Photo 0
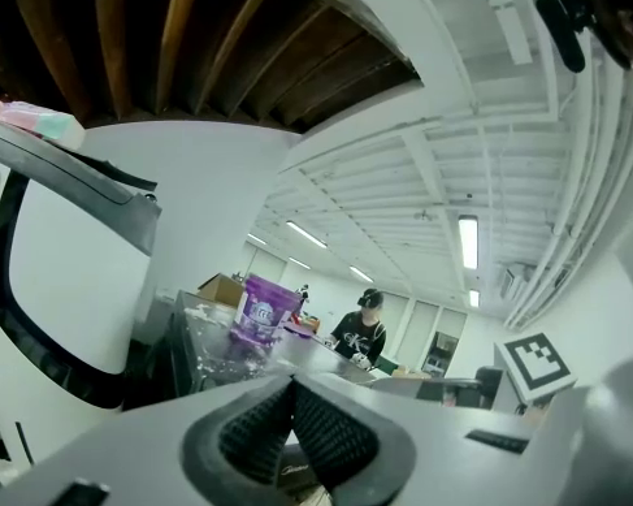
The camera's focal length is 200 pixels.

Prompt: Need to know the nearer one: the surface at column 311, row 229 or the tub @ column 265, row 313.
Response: the tub @ column 265, row 313

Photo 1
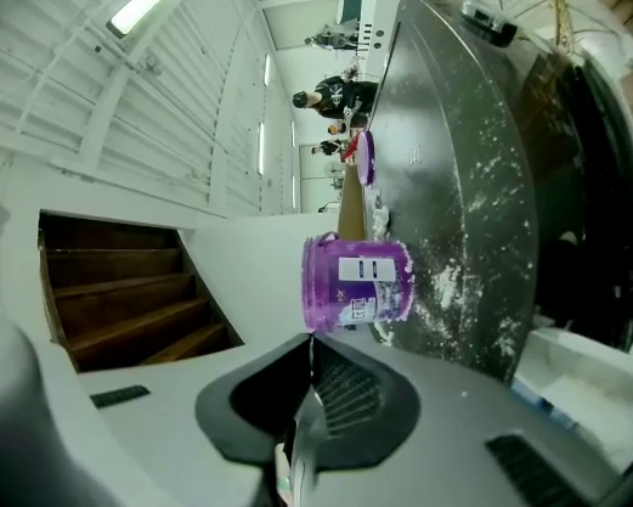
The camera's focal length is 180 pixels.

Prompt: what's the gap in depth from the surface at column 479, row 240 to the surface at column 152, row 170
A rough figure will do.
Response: 4 feet

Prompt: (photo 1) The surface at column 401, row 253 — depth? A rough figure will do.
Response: 1 foot

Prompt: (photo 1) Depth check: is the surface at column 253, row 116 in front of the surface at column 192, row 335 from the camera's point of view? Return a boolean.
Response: false

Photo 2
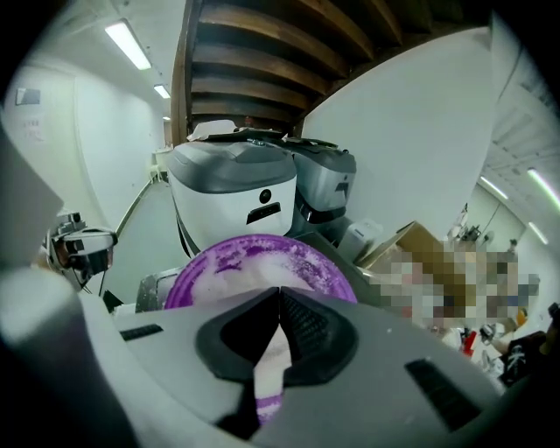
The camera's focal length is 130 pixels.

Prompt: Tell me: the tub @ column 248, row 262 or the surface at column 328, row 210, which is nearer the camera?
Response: the tub @ column 248, row 262

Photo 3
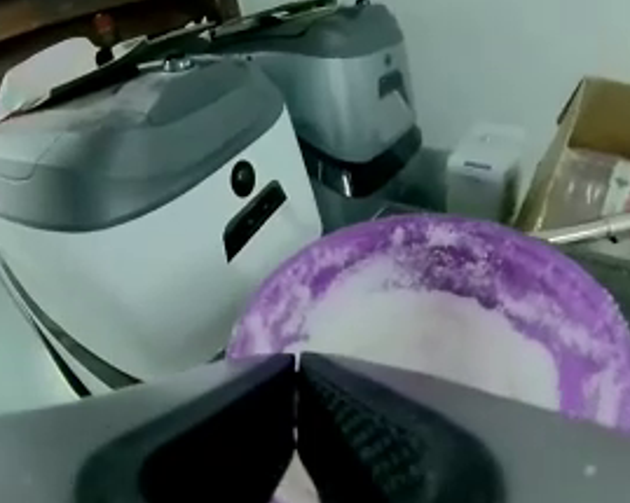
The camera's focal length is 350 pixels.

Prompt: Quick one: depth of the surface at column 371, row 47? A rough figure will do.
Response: 3 feet

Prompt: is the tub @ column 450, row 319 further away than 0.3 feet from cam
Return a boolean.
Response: true

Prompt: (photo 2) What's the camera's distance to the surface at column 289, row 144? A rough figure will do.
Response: 3 feet

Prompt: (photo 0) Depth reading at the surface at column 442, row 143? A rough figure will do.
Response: 5 feet

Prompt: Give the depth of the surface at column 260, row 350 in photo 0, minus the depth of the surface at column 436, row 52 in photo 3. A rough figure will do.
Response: -2 feet

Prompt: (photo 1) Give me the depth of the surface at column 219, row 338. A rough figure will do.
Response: 5 feet

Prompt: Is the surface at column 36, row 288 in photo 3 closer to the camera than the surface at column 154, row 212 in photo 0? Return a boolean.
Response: false

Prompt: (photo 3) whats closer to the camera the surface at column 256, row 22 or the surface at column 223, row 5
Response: the surface at column 256, row 22

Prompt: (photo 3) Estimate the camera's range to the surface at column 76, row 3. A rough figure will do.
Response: 3 feet

